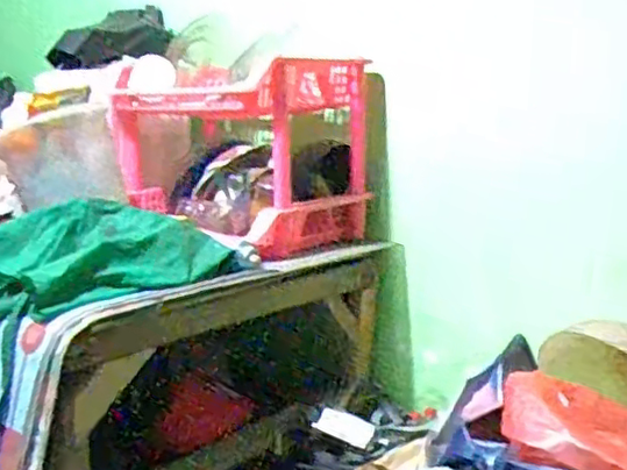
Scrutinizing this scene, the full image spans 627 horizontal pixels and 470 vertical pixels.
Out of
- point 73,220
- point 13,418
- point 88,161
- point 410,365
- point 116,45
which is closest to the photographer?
point 13,418

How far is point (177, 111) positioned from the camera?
5.185 ft

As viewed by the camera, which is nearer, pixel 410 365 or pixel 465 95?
pixel 410 365

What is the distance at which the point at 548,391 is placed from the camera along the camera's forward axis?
1016mm

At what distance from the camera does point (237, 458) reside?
1.308m

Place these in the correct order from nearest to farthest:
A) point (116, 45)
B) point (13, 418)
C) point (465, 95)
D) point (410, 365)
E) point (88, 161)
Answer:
point (13, 418)
point (88, 161)
point (410, 365)
point (116, 45)
point (465, 95)

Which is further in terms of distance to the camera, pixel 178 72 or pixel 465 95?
pixel 465 95

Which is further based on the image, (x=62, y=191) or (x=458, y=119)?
(x=458, y=119)

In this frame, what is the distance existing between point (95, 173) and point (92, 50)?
0.392 meters

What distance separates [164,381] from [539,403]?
0.557 m

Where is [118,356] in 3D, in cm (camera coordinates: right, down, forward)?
(-28.1, 17.4, 109.0)

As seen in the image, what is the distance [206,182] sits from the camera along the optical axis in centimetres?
149.3

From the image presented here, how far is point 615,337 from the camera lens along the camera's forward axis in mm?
1105

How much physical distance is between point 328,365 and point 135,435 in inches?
15.44

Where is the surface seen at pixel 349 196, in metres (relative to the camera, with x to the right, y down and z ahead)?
(0.066, -0.071, 1.390)

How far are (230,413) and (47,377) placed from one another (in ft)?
1.220

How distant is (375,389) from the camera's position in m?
1.473

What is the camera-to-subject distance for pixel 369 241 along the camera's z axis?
143.9 cm

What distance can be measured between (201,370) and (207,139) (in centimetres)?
61.9

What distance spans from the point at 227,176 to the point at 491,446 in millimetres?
649

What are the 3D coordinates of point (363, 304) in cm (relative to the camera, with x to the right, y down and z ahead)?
(9.5, 13.1, 144.6)

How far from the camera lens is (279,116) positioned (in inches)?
51.21

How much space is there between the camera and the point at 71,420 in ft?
3.456
